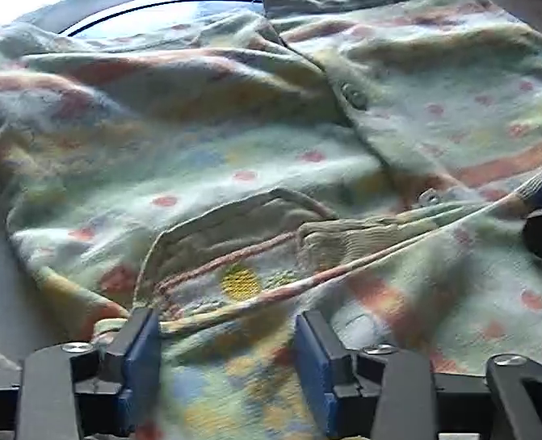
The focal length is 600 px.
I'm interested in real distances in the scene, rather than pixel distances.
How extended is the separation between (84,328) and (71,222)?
4.8 cm

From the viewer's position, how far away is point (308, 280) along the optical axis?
0.593ft

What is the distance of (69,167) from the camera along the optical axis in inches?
8.65

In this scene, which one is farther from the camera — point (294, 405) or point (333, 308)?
point (333, 308)

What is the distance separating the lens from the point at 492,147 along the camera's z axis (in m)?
0.27

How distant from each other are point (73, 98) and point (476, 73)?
8.45 inches

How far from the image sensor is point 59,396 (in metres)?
0.09

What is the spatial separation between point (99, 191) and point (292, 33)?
0.16 metres

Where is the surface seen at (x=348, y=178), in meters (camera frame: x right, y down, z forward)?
(0.031, -0.017, 0.239)

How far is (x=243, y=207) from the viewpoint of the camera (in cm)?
21.7

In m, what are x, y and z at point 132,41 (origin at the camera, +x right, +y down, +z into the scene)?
(-0.072, -0.094, 0.300)

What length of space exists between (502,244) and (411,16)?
0.20 meters

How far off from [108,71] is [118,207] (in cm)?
7.8

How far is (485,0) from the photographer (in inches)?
14.62

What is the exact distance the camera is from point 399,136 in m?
0.26

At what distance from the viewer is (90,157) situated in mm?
227

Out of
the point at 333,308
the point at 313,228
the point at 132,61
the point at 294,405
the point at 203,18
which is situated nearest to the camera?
the point at 294,405

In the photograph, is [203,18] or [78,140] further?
[203,18]

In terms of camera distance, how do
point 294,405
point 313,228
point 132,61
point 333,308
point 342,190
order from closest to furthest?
point 294,405 < point 333,308 < point 313,228 < point 342,190 < point 132,61

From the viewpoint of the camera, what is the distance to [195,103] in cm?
26.1

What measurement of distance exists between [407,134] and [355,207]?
0.186ft

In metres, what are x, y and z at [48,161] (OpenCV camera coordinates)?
(-0.085, -0.022, 0.216)

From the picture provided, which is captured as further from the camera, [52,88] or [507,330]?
[52,88]
